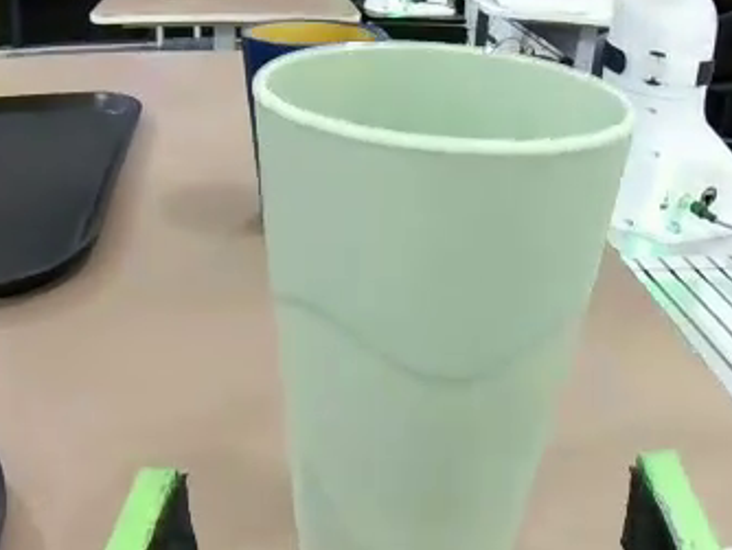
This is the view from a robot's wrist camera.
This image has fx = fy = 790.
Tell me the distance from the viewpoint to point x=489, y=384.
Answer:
7 inches
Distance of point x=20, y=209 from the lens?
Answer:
18 inches
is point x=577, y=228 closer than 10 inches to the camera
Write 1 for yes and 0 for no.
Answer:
1
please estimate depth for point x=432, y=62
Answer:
8 inches
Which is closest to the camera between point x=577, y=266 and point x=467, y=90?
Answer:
Point x=577, y=266
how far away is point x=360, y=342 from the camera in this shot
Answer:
7 inches
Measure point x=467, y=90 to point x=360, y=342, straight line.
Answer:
3 inches
